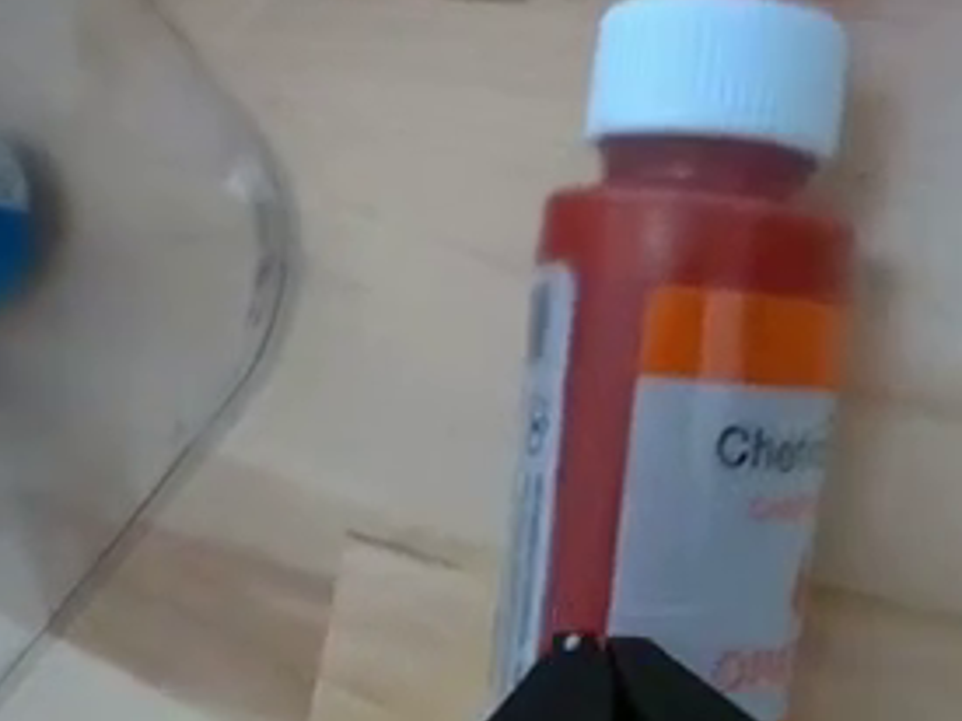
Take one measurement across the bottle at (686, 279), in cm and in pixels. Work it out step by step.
Physical span ≈ 3.2 cm
Edges: (540, 264), (847, 296)
Span in the image = √((847 - 540)² + (296 - 264)²) = 309 px
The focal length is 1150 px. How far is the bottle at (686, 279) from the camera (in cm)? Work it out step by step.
Distance from the camera = focal length × physical span / span in the image = 1150 × 3.2 / 309 = 11.9 cm
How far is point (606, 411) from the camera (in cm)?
11.7
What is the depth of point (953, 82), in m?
0.131
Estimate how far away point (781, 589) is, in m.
0.122
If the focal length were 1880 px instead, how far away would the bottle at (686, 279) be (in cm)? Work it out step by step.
Distance from the camera = focal length × physical span / span in the image = 1880 × 3.2 / 309 = 19.5 cm
